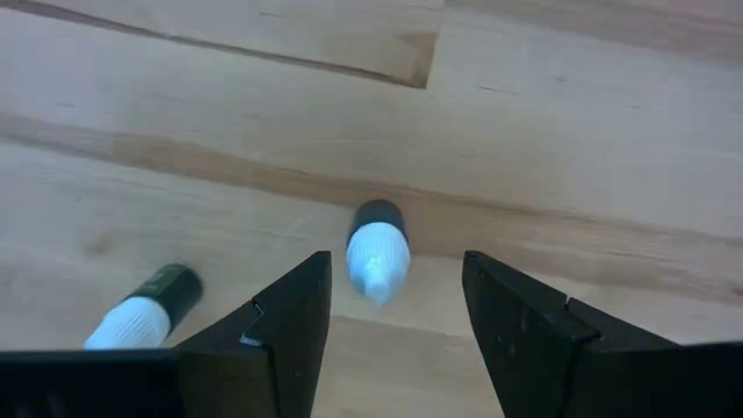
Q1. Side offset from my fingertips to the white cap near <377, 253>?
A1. 0.8 cm to the left.

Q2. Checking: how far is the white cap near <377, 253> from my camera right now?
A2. About 10.1 cm.

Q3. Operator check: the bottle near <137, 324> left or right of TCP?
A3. Left.

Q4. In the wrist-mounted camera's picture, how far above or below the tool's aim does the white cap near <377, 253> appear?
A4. 0.9 cm up.

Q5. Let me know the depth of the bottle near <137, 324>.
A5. About 11.3 cm.

